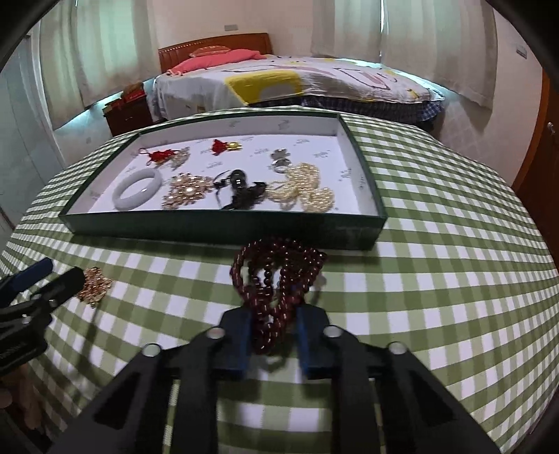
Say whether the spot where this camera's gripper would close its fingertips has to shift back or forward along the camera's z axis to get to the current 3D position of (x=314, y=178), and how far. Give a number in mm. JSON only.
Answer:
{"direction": "forward", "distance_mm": 56}

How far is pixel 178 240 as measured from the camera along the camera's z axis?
160 millimetres

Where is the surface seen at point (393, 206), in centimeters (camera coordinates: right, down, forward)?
(11.3, -3.1, 17.5)

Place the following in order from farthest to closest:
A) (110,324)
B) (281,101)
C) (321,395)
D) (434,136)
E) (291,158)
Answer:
(434,136) → (281,101) → (291,158) → (110,324) → (321,395)

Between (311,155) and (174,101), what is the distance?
1095mm

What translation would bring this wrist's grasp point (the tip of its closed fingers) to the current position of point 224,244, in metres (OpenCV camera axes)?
(-0.037, -0.033, 0.027)

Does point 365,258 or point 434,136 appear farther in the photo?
point 434,136

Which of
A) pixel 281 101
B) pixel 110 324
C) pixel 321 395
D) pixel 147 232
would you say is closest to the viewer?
pixel 321 395

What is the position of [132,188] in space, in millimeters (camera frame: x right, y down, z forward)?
(-174, -64, 220)

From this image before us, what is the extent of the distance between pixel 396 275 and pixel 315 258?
0.06 metres

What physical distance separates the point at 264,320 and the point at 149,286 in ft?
0.30

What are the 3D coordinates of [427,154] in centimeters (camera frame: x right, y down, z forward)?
(24.2, -13.3, 25.0)

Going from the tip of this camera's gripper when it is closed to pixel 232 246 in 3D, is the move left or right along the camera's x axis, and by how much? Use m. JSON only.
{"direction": "left", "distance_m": 0.030}

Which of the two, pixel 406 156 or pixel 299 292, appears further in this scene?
pixel 406 156

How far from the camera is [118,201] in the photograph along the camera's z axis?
19.6 centimetres

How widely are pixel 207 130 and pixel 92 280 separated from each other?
0.837 feet

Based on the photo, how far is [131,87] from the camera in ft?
4.33

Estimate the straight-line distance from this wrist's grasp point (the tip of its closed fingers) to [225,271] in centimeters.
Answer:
3.8

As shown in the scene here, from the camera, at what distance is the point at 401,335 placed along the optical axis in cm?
10.3

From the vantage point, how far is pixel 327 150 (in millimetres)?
239

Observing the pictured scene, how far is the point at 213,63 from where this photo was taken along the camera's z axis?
139.1 centimetres

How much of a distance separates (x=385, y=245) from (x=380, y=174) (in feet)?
0.34

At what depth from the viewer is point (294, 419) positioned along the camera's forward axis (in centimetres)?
8.0

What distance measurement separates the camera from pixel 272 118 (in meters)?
0.26

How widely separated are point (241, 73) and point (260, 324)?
0.62 meters

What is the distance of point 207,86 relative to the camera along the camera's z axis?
0.48 m

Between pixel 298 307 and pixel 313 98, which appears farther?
pixel 313 98
